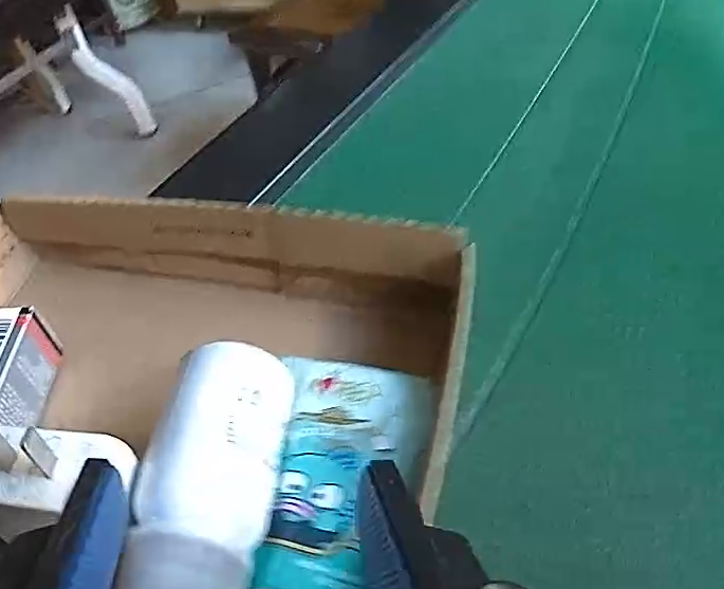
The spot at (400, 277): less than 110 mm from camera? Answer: no
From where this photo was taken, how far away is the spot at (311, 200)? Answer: 308 mm
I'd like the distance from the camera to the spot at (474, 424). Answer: 211 mm
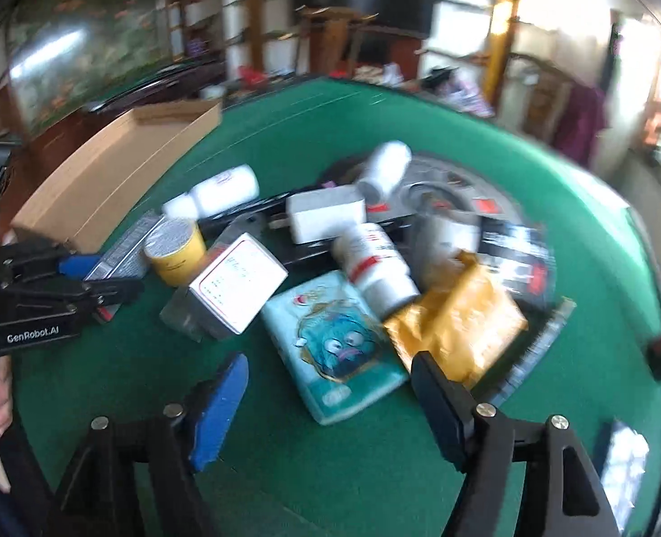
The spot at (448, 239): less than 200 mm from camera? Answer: yes
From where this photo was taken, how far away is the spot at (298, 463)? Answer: 113 mm
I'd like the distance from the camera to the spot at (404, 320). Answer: 131 mm
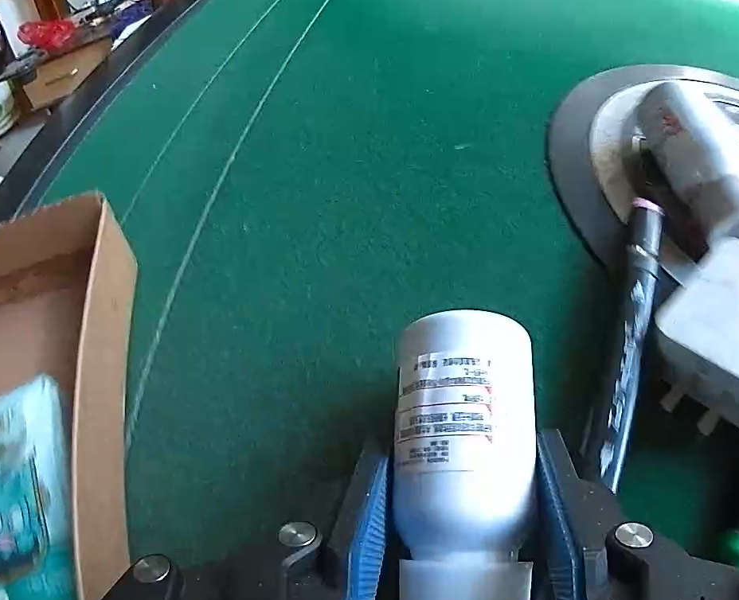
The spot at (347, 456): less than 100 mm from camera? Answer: no
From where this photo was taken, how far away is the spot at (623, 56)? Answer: 248 mm
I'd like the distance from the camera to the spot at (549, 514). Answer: 86 mm
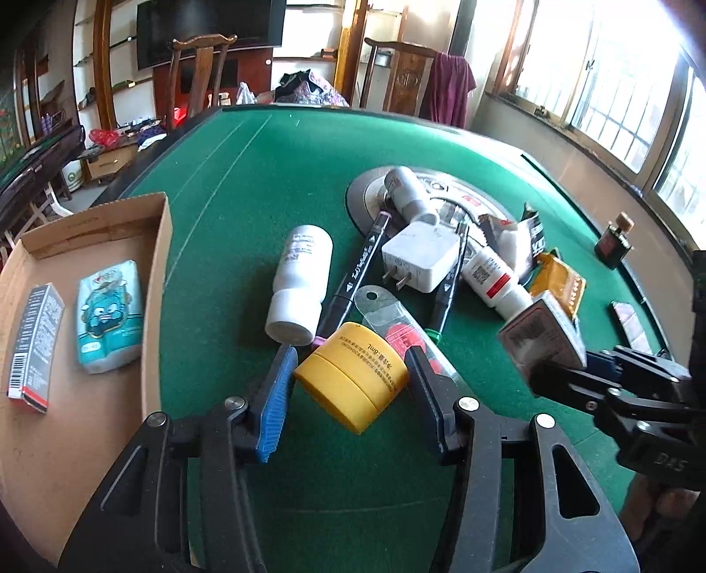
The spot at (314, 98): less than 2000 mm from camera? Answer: yes
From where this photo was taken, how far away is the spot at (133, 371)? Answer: 124 mm
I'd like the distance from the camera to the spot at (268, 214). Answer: 245 mm
